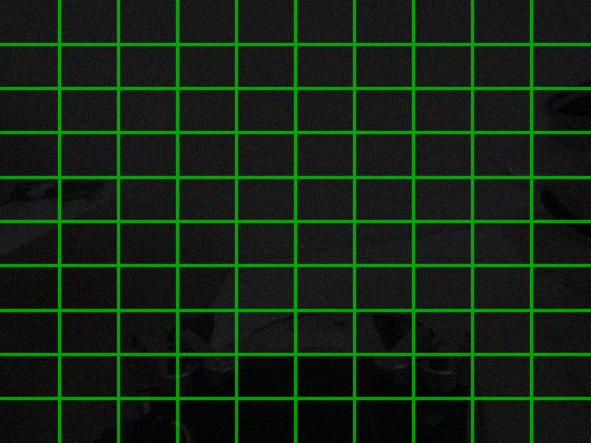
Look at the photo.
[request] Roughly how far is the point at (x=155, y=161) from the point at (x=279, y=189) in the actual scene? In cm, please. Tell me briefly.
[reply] About 22.7 cm, straight-line.
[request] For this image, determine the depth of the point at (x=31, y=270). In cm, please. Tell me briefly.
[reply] About 81.0 cm from the camera.
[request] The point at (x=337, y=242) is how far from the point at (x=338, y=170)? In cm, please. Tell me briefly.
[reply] ~12.7 cm
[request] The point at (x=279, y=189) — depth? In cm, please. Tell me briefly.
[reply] It's about 67.9 cm away.
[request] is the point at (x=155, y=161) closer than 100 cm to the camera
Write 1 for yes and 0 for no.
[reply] 1
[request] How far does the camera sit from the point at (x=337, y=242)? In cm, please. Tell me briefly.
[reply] Looks like 69.7 cm.
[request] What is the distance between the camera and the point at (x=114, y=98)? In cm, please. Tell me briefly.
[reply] I'd estimate 66.4 cm.
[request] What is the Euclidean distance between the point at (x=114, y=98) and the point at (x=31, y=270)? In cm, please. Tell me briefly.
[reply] It's about 43.1 cm.
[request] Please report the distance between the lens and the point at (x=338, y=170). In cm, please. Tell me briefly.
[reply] Somewhere near 65.5 cm.
